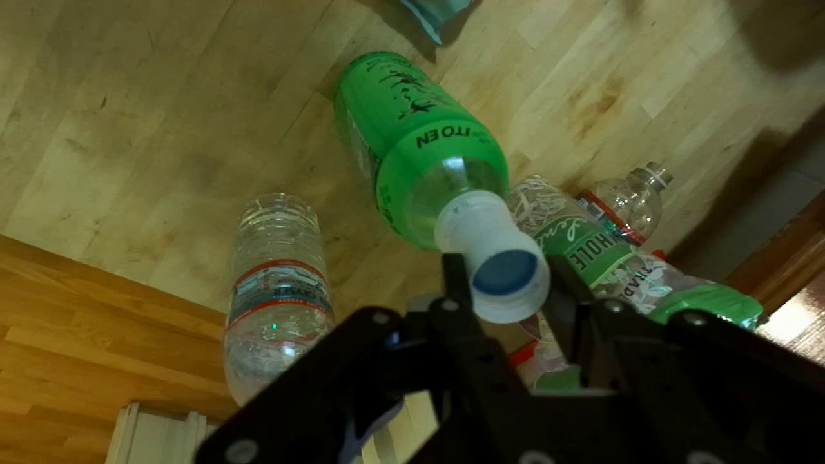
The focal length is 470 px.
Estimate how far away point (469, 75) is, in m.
0.355
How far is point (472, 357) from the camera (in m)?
0.097
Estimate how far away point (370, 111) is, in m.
0.250
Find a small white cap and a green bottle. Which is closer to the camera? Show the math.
Small white cap: pixel (479, 234), depth ≈ 16.6 cm
Green bottle: pixel (428, 153), depth ≈ 19.9 cm
Depths: 16.6 < 19.9
Closer: small white cap
